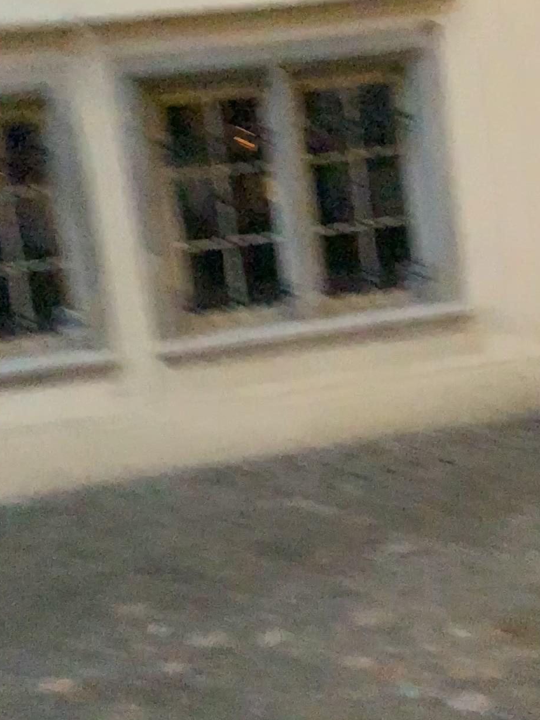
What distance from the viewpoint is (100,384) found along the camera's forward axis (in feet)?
16.6

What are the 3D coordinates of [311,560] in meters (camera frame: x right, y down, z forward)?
(0.16, 0.75, 3.51)

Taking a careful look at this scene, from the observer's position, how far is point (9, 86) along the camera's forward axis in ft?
15.6

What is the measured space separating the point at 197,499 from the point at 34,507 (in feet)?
3.23

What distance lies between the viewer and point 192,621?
10.3 ft

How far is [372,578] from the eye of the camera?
130 inches

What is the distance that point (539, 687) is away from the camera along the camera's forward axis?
2.44 m

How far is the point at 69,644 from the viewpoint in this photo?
3089 mm

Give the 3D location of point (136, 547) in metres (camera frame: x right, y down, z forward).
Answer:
(-0.54, 0.76, 3.84)

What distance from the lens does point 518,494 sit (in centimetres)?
394

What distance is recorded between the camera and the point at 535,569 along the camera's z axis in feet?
10.2

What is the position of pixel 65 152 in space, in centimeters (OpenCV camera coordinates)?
(-104, -106, 478)

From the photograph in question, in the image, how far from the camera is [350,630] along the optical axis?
2878 millimetres
